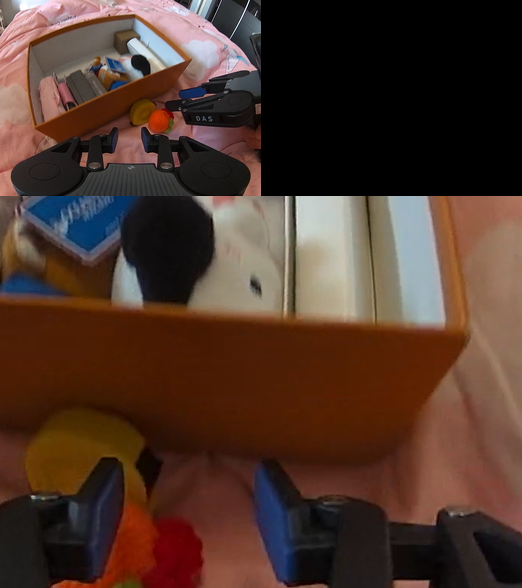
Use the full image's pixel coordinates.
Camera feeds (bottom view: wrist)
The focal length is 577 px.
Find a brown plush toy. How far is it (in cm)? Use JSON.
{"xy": [40, 257], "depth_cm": 21.1}
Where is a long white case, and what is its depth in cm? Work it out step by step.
Location: (330, 218)
Opposite edges: (286, 214), (367, 214)
Size in the image = 367 - 286 = 81 px
True size ≈ 3.7 cm
Depth = focal length · true size / size in the image = 577 · 3.7 / 81 = 26.4 cm
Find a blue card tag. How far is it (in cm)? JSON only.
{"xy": [84, 209], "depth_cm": 22.9}
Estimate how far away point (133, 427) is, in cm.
21.8
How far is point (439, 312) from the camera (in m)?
0.16
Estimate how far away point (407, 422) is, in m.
0.20
